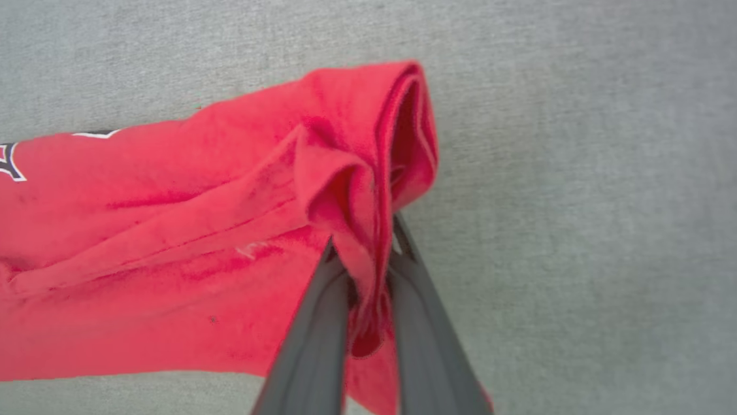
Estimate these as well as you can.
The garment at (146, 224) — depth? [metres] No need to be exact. 0.15 m
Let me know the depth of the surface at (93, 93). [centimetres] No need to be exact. 18 cm
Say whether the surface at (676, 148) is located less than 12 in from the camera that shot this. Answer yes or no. yes
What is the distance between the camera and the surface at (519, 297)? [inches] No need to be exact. 6 in
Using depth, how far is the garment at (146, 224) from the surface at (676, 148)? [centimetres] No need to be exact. 24 cm
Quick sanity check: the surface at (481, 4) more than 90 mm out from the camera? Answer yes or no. yes
